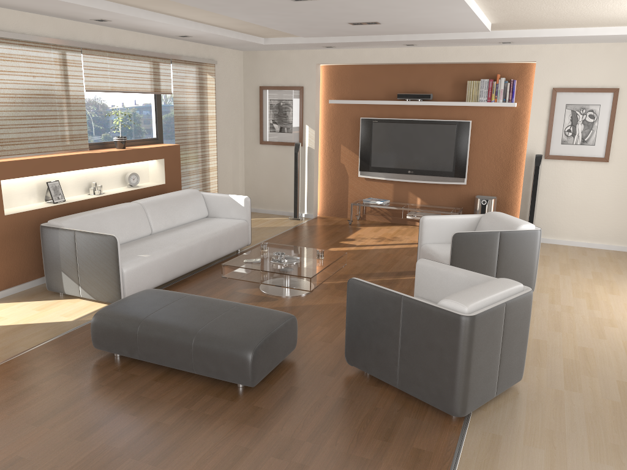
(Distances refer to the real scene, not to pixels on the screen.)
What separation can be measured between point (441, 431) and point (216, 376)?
54.5 inches

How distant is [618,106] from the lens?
656cm

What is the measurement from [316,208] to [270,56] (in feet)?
7.90

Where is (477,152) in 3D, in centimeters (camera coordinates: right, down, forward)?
(229, -115, 756)

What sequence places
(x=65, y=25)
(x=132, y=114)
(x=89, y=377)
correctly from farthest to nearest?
1. (x=132, y=114)
2. (x=65, y=25)
3. (x=89, y=377)

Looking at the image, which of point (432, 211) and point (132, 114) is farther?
point (432, 211)

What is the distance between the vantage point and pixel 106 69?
586 centimetres

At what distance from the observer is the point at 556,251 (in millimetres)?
6805

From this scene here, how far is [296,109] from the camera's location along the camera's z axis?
27.0ft

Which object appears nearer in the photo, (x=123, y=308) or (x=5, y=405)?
(x=5, y=405)

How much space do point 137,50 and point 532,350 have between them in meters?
5.19

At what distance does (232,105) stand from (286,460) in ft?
21.1

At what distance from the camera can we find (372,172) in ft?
26.7

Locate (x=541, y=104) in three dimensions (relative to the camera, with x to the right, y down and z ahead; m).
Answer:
(2.89, -1.65, 6.89)

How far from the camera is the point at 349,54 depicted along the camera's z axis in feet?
25.3

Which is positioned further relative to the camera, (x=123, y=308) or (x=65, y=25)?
(x=65, y=25)

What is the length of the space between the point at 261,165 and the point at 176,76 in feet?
7.09

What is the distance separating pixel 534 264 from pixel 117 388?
3.73m

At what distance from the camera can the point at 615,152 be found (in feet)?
21.9

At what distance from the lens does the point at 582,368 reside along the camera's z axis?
3.76m

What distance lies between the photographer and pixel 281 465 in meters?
2.70

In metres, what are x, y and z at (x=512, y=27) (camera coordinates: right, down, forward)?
(2.17, -2.26, 5.90)

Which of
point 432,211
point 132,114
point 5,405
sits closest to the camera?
point 5,405
